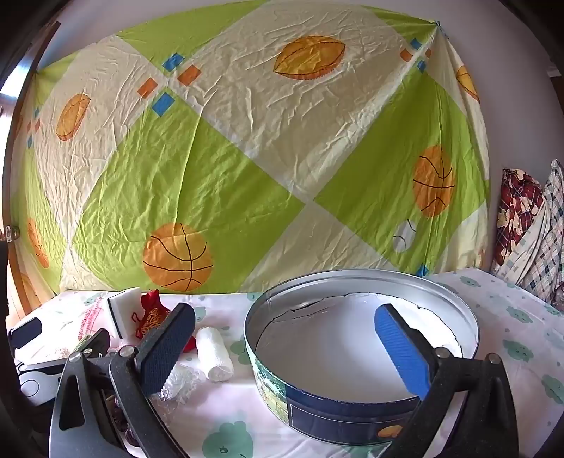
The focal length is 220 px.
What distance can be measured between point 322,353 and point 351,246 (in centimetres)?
23.6

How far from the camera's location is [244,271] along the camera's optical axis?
0.412 m

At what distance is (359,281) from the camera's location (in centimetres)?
34.8

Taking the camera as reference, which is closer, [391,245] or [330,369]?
[330,369]

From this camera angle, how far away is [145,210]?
1.090ft

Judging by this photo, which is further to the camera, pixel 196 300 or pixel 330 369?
pixel 196 300

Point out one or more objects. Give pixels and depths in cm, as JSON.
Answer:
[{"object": "round cookie tin", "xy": [338, 412], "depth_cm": 10.8}]

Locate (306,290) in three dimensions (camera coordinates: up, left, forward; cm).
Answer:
(-7.7, -3.5, 34.0)

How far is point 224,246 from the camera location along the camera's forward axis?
377 mm

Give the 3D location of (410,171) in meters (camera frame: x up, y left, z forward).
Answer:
(0.149, -0.265, 0.382)

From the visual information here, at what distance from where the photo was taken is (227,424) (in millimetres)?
144

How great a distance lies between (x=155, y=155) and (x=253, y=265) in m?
0.278

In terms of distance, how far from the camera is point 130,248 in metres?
0.348

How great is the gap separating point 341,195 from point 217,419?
0.387m

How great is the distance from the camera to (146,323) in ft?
0.792

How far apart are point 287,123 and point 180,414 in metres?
0.426

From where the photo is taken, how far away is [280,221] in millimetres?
379

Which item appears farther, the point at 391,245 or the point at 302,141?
the point at 391,245
